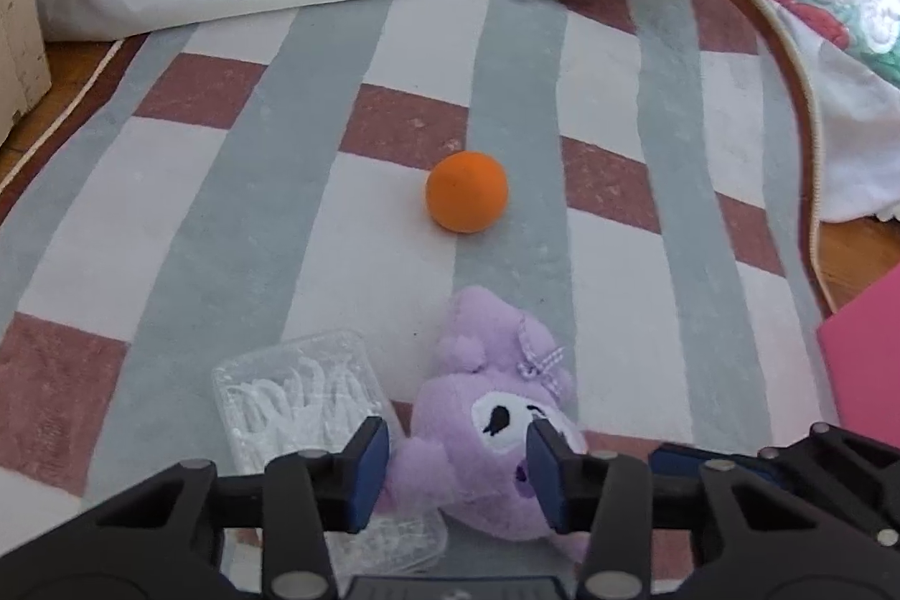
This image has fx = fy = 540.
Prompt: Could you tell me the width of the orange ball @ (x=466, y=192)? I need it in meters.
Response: 0.042

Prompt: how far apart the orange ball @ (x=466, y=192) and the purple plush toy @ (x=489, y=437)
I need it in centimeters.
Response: 13.0

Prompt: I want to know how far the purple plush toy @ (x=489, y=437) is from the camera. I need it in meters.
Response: 0.160

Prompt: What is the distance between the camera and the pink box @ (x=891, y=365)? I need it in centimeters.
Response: 25.0

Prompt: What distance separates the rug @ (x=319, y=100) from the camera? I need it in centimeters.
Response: 29.9

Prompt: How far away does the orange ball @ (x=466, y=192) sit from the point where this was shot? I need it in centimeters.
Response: 25.0

